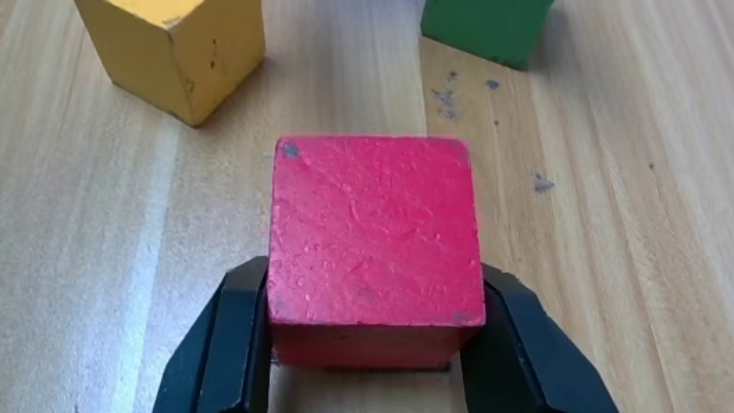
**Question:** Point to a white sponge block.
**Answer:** I don't see a white sponge block.

